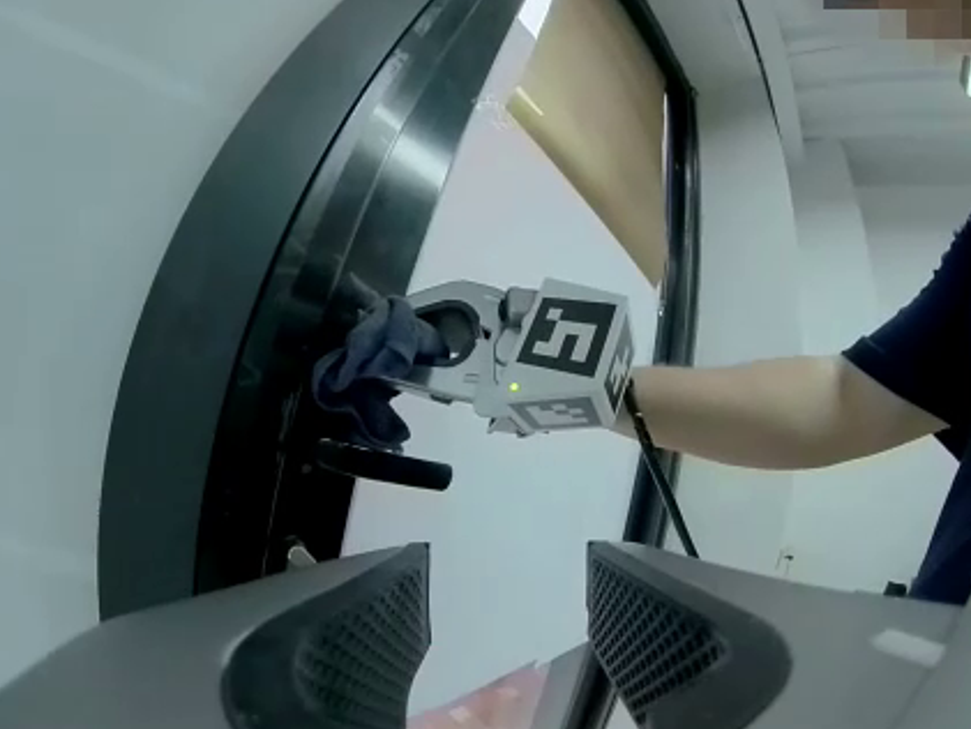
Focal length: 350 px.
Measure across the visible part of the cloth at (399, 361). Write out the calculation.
Real size ~ 9.3 cm
Edge pixels: (348, 416), (432, 327)
Size in the image = sqrt((432 - 348)**2 + (416 - 327)**2) = 122 px
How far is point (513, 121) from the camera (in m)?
0.42
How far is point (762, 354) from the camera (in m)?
0.76
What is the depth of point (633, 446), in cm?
73.9
